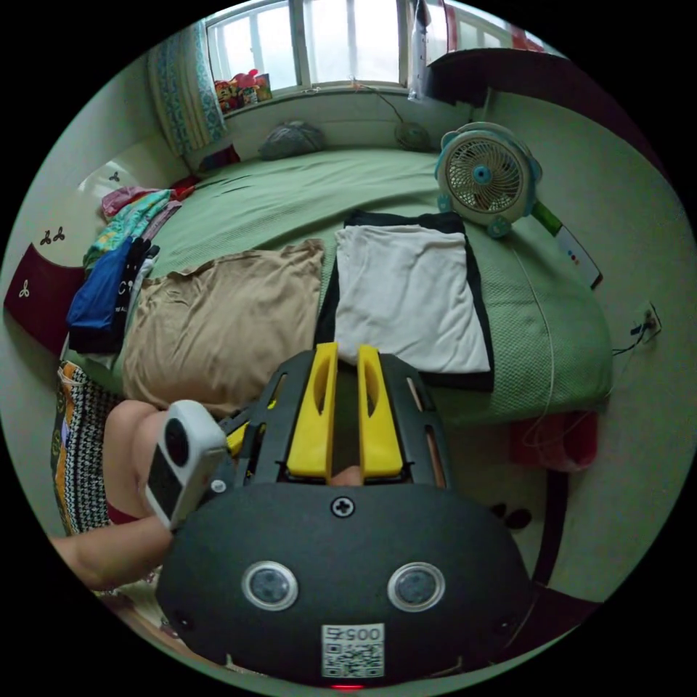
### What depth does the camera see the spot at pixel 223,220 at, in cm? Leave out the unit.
55.6

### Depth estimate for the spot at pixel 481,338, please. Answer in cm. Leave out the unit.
30.8

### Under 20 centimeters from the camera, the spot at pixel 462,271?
no

